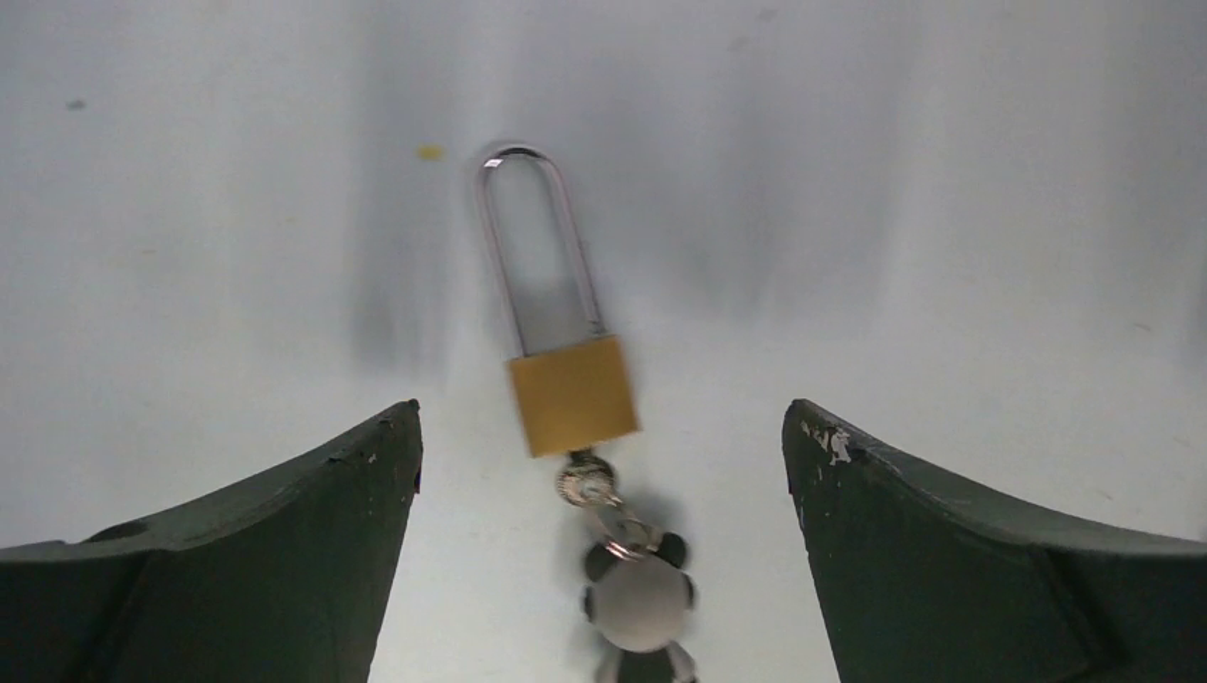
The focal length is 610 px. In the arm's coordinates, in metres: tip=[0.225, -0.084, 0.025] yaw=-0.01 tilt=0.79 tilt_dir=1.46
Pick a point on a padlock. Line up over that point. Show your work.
Padlock: pixel (571, 387)
Going straight down, the gripper lands at: (597, 411)
Error right in the picture ≈ -0.007 m
Error up in the picture ≈ 0.007 m
Picture right, in the arm's axes = (cos(yaw), sin(yaw)) = (cos(-0.01), sin(-0.01)) = (1.000, -0.010)
Picture up, in the arm's axes = (-sin(yaw), cos(yaw)) = (0.010, 1.000)
Move = error right · picture right + error up · picture up = -0.007 · (1.000, -0.010) + 0.007 · (0.010, 1.000) = (-0.007, 0.007) m
Goal = tip + move = (0.225, -0.084) + (-0.007, 0.007) = (0.218, -0.077) m
Length of the move = √((-0.007)² + 0.007²) = 0.010 m
Lined up before the move (within 0.02 m)? 0.010 < 0.02, so yes
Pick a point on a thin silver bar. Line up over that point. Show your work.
Thin silver bar: pixel (508, 150)
Going straight down, the gripper lands at: (597, 411)
Error right in the picture ≈ -0.023 m
Error up in the picture ≈ 0.069 m
Picture right, in the arm's axes = (cos(yaw), sin(yaw)) = (cos(-0.01), sin(-0.01)) = (1.000, -0.010)
Picture up, in the arm's axes = (-sin(yaw), cos(yaw)) = (0.010, 1.000)
Move = error right · picture right + error up · picture up = -0.023 · (1.000, -0.010) + 0.069 · (0.010, 1.000) = (-0.022, 0.069) m
Goal = tip + move = (0.225, -0.084) + (-0.022, 0.069) = (0.203, -0.015) m
Length of the move = √((-0.022)² + 0.069²) = 0.072 m
Lined up before the move (within 0.02 m)? 0.072 ≥ 0.02, so no
